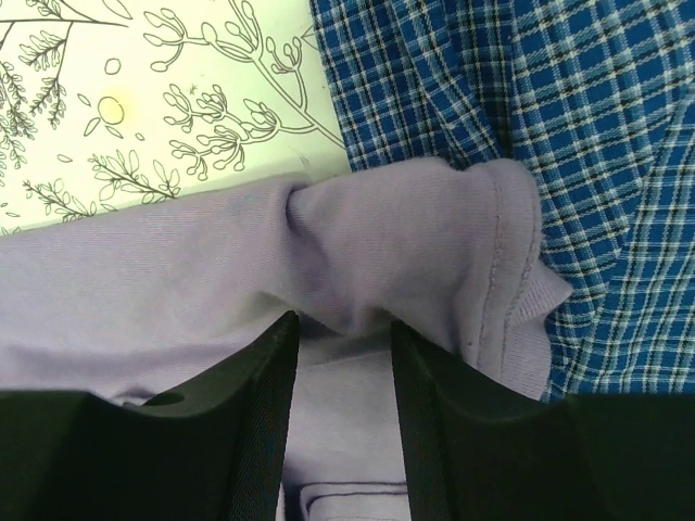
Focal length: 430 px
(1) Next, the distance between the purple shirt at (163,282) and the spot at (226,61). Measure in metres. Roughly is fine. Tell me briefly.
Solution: Best guess: 0.08m.
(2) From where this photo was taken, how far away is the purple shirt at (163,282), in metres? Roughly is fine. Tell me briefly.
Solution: 0.16m or so.
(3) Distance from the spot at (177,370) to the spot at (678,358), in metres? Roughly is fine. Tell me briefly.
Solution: They're about 0.17m apart.
